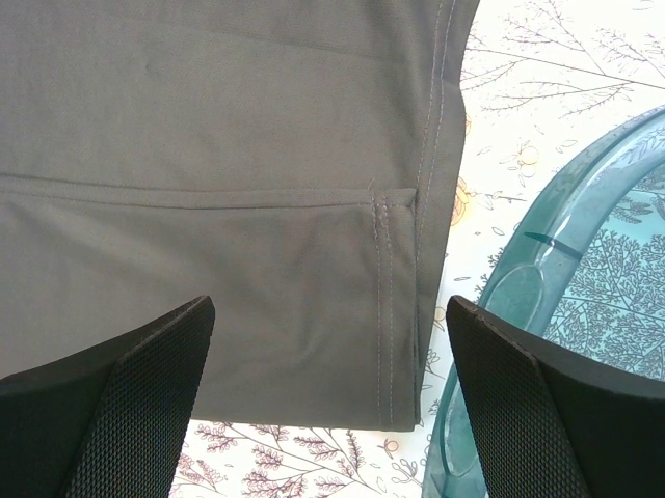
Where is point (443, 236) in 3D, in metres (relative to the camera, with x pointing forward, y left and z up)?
(0.220, -0.059, 0.009)

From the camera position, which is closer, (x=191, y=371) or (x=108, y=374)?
(x=108, y=374)

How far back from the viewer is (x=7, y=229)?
213 mm

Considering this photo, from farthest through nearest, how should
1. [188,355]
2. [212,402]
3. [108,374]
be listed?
[212,402], [188,355], [108,374]

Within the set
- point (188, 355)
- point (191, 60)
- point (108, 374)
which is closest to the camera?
point (108, 374)

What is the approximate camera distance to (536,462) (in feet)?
0.274

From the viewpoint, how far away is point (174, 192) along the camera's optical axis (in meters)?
0.212

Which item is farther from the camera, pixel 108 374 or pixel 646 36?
pixel 646 36

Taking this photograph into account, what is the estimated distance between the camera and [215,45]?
203 millimetres

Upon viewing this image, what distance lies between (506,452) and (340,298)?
133mm

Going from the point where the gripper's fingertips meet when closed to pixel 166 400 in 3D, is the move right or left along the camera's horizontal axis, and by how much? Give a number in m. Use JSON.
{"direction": "left", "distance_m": 0.043}

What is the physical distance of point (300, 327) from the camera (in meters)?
0.225

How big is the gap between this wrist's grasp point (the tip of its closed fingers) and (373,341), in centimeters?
8.7

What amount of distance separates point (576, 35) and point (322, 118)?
13.7cm

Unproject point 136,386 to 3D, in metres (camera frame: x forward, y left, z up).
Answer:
(0.092, 0.044, -0.030)

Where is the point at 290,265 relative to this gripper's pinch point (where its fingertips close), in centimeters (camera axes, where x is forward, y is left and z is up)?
(7.0, 2.1, 1.3)

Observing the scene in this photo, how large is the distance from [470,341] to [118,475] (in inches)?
3.83

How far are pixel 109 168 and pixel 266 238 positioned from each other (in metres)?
0.088

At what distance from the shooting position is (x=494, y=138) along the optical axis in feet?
0.699

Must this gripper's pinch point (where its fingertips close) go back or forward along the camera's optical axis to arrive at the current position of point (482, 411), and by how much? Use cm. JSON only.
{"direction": "back", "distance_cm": 3.6}

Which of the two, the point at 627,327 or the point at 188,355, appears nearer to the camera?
the point at 188,355

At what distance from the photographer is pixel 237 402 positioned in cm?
23.0

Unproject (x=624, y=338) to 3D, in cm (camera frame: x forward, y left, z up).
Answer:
(23.1, -16.7, -4.9)

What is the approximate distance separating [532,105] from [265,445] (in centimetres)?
23.8

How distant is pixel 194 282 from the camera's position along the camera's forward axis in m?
0.219

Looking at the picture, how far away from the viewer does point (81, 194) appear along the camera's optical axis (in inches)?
8.30

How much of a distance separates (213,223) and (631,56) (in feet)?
0.767
